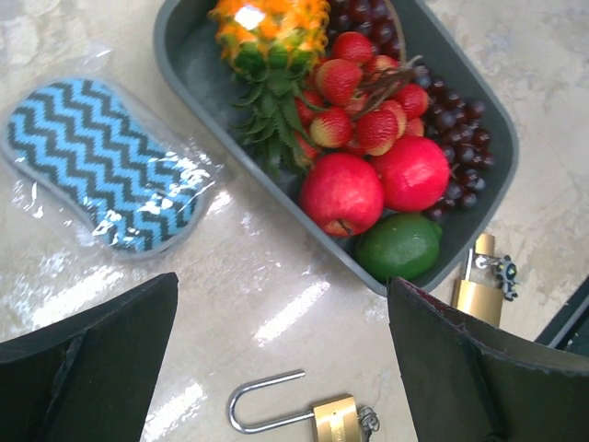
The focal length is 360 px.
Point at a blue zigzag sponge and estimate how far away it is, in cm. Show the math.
Location: (100, 161)
Edge pixels: (71, 206), (140, 126)
Size in the image = sqrt((140 - 71)**2 + (206 - 126)**2) = 106 px
Real size ~ 7.9 cm
Distance from the camera = focal length * real size / size in the image = 360 * 7.9 / 106 = 26.8 cm
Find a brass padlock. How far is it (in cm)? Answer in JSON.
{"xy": [327, 420], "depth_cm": 35.2}
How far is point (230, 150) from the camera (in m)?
0.291
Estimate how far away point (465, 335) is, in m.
0.081
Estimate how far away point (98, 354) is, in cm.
8.6
